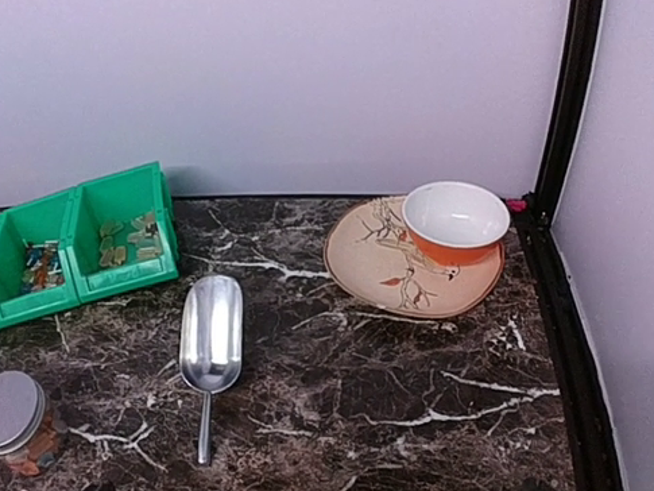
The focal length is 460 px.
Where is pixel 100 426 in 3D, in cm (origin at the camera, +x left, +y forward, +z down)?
(21.8, 38.3, 17.2)

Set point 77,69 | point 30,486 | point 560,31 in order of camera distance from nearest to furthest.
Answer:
1. point 30,486
2. point 560,31
3. point 77,69

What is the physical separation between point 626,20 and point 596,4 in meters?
0.058

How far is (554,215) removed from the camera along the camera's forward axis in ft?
1.986

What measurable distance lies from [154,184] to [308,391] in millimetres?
326

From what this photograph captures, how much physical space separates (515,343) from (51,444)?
0.465 meters

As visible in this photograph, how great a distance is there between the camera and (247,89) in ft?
1.883

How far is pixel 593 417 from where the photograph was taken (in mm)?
389

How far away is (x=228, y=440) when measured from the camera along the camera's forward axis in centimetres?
37.4

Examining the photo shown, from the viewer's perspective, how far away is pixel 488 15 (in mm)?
479

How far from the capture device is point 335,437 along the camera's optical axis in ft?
1.223

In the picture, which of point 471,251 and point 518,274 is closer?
point 471,251

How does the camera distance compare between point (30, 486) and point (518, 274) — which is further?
point (518, 274)

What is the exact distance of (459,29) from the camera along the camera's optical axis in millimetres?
495

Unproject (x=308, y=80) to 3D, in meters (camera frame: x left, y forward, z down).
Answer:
(0.023, 0.560, -0.209)

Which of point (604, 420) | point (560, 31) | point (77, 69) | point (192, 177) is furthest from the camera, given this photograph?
point (192, 177)

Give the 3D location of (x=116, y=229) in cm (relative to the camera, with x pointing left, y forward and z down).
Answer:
(29.5, 60.4, -2.5)

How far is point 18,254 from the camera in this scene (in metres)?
0.542

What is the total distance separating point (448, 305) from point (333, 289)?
0.413 ft

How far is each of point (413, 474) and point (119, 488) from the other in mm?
255

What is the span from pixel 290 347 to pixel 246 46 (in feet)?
1.195

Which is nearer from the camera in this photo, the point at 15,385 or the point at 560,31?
the point at 15,385

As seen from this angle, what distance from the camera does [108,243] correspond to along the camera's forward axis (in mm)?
584
